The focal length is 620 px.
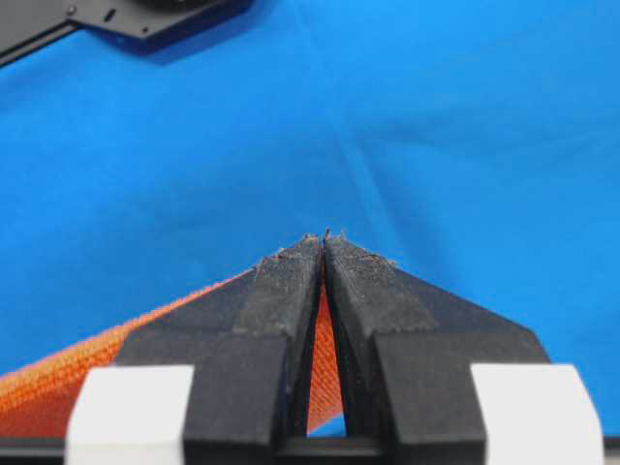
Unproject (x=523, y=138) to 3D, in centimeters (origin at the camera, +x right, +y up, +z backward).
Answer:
(12.2, 4.9, -33.4)

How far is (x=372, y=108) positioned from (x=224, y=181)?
0.328ft

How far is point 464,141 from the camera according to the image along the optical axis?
343 mm

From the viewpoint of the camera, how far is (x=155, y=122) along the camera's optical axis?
41.4 centimetres

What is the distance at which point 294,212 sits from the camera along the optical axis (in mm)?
356

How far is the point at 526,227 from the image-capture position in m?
0.314

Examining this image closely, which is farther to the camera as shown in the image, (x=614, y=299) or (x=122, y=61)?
(x=122, y=61)

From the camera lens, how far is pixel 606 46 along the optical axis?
0.343 m

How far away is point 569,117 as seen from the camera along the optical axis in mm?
331

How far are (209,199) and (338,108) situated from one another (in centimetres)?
9.6

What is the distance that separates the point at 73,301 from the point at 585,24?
34.4 centimetres

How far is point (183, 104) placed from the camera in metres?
0.413

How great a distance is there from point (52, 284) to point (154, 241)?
7.2 centimetres

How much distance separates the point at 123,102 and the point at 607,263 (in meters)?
0.321

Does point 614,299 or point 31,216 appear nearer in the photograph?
point 614,299

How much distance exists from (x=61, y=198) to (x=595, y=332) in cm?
32.9

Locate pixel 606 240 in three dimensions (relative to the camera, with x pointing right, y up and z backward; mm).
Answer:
(150, -6, -300)

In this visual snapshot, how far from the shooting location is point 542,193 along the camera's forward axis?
319 millimetres

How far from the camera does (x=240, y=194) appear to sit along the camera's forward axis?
371mm

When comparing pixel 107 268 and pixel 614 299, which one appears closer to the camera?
pixel 614 299

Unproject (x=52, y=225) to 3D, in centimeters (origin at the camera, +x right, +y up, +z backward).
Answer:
(-16.2, 0.2, -40.4)
